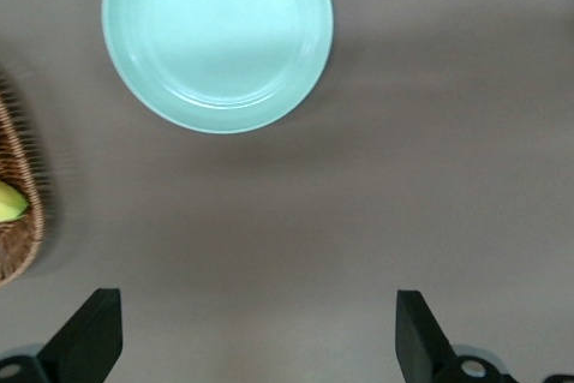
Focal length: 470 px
<question>Is the gripper to the left or right of the pale mint-green plate @ (217, 17) in the image?
(A) right
(B) left</question>
<answer>A</answer>
<question>Quick check: if the gripper pushes 50 centimeters straight ahead, do the fingertips stop short of the pale mint-green plate @ (217, 17)?
(A) Yes
(B) No</question>
<answer>B</answer>
